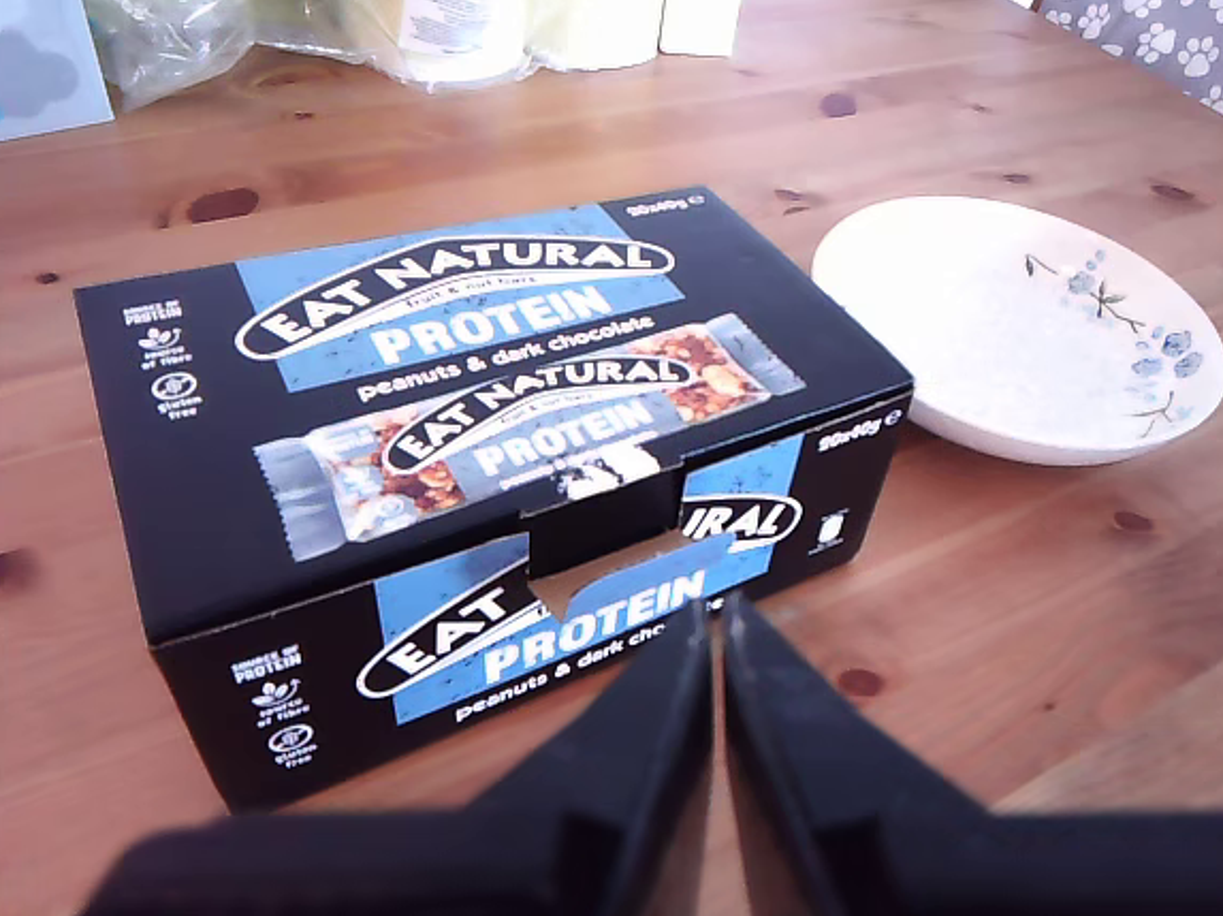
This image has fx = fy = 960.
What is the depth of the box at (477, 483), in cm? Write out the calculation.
True size ≈ 22.6 cm
Edge pixels: (131, 556), (910, 394)
Size in the image = sqrt((910 - 131)^2 + (556 - 394)^2) = 796 px
Distance = focal length * true size / size in the image = 960 * 22.6 / 796 = 27.3 cm
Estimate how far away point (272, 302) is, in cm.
30.6
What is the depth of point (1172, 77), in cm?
86.6
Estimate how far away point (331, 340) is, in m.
0.295
